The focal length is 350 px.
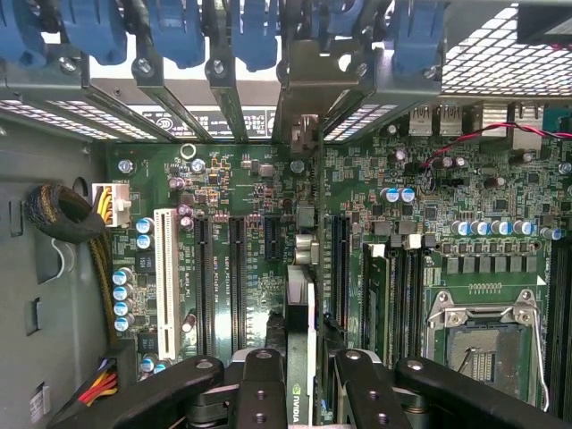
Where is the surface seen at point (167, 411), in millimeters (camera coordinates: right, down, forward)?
(-29, 47, 85)

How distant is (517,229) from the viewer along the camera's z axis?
220mm

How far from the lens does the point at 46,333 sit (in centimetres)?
15.8

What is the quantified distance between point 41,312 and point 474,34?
20.0cm

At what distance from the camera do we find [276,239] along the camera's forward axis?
8.34 inches

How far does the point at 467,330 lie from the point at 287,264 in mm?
124

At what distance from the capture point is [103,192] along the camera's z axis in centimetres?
18.1

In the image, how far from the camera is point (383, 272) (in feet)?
0.65

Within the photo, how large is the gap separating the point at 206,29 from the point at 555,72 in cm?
14.0

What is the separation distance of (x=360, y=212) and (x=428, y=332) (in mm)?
89

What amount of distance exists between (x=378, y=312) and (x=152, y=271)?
13.8cm

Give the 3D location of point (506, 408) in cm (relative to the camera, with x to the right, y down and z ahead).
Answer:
(4.9, 4.2, 7.8)

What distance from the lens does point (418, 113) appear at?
0.644 feet

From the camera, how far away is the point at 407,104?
0.12 meters

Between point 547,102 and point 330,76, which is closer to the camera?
point 330,76

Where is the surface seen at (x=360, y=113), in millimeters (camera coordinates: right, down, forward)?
(28, -39, 132)

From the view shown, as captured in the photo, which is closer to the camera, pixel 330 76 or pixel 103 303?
pixel 330 76

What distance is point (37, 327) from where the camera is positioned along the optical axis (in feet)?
0.50

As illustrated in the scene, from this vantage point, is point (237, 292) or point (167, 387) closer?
point (167, 387)

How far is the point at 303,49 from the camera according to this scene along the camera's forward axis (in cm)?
9.9

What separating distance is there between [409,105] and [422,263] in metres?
0.12

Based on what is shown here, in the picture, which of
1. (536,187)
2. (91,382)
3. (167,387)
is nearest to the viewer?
(167,387)

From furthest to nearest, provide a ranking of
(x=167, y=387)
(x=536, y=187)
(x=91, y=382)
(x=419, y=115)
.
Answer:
(x=536, y=187)
(x=419, y=115)
(x=91, y=382)
(x=167, y=387)
